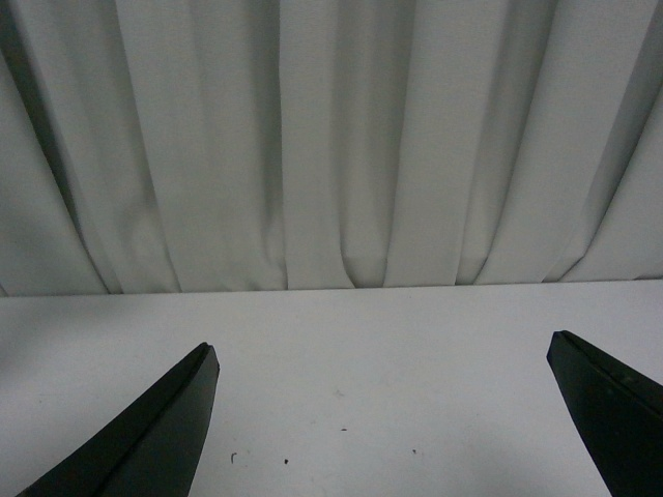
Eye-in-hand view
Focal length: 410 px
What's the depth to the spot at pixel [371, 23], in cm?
Estimated at 37.8 centimetres.
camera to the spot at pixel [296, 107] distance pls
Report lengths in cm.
39.1 centimetres or so.
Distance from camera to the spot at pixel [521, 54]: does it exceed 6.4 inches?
Yes
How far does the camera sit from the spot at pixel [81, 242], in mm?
Roughly 514 millimetres from the viewpoint.
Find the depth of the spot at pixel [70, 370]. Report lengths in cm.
I'd say 44.6 centimetres.
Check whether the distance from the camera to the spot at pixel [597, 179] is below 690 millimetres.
Yes
